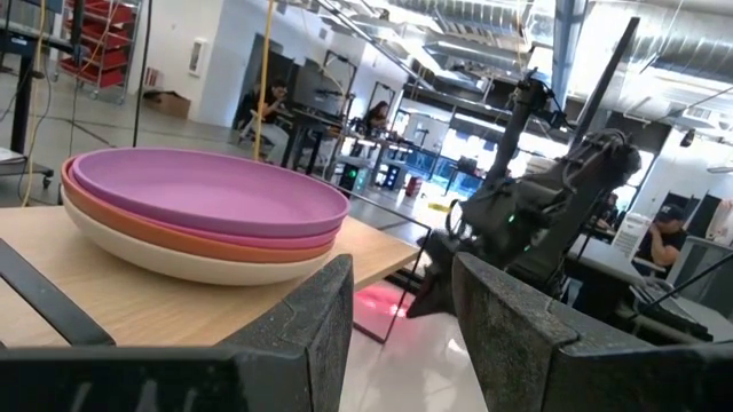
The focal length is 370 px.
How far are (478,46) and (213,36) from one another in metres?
3.71

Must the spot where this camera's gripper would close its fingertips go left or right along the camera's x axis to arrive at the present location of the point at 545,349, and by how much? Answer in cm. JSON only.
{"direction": "right", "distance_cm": 1.9}

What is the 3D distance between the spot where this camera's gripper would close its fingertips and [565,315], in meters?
0.05

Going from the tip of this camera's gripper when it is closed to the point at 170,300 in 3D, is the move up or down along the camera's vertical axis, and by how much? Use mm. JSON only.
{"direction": "down", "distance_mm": 37}

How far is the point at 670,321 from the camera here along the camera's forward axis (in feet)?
3.01

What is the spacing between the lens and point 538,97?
3.310 feet

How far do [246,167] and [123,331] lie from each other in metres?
0.21

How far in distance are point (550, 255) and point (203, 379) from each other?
694 mm

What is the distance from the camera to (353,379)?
1.493ft

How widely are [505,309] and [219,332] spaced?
0.19 metres

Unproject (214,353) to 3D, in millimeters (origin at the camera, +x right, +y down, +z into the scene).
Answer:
(-14, 13, 34)

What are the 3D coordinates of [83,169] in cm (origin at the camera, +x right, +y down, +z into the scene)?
(-19.4, -2.6, 24.7)

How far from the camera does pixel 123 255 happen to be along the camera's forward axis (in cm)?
22.3

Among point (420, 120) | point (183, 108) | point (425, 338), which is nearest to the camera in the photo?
point (425, 338)

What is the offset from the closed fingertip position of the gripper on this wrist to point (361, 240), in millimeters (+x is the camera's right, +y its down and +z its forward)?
(-21, 21, 358)

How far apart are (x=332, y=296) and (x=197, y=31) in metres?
6.38

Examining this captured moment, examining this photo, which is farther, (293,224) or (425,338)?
(425,338)

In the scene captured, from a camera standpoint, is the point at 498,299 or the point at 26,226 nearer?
the point at 498,299

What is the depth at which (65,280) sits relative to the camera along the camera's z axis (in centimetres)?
20.7

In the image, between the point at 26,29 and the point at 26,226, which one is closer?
the point at 26,226

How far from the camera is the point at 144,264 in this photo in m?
0.22

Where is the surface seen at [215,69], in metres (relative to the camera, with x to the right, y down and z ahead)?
(-2.251, -2.044, 5.393)

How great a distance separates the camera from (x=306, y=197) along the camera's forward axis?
36.1cm

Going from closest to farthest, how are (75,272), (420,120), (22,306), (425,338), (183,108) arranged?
1. (22,306)
2. (75,272)
3. (425,338)
4. (420,120)
5. (183,108)

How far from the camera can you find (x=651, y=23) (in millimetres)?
2769

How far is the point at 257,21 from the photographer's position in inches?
209.85

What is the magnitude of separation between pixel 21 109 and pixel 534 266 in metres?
3.35
